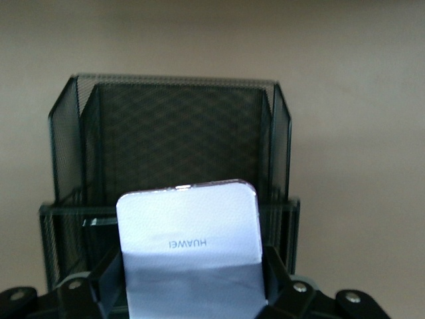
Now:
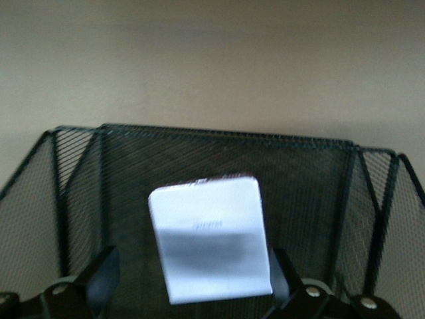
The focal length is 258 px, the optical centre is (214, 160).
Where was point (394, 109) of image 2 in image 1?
[286, 67]
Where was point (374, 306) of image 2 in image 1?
on the gripper
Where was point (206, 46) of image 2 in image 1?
[166, 29]
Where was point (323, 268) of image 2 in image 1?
[253, 174]
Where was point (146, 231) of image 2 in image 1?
[132, 158]
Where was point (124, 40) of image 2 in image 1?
[110, 26]
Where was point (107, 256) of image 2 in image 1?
on the gripper
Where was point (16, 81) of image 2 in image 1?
[32, 55]
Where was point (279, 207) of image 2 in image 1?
[221, 134]
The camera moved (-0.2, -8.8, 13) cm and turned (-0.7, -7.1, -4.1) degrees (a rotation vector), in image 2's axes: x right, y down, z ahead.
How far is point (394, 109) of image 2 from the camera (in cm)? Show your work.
Match in image 1: (286, 67)
Lens distortion: small
Corrected for the turn = (286, 67) rotated by (0.7, 7.1, 4.1) degrees = (329, 66)
Shift in x = 329 - 394 = -65 px
Pixels from centre = 329 - 214 = 115 px
Depth = (focal length · move right - pixels from centre · move ahead) / shift = (258 · (-0.2) - 115 · 13) / (-65) = (-51.6 - 1495) / (-65) = -1546.6 / (-65) = 23.8 cm
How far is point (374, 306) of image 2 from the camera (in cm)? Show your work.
Match in image 1: it moves with the camera, so can't triangulate
Estimated depth ≈ 9.3 cm
